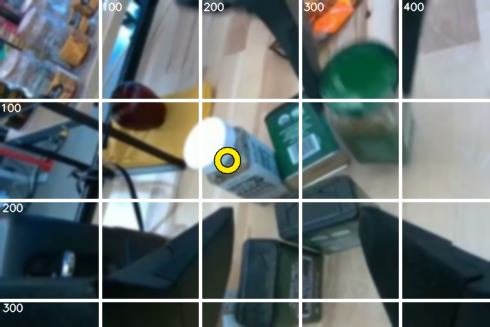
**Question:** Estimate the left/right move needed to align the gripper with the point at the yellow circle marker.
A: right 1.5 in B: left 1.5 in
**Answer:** B

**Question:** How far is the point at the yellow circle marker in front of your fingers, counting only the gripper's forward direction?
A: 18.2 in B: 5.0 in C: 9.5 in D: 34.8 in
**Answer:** B

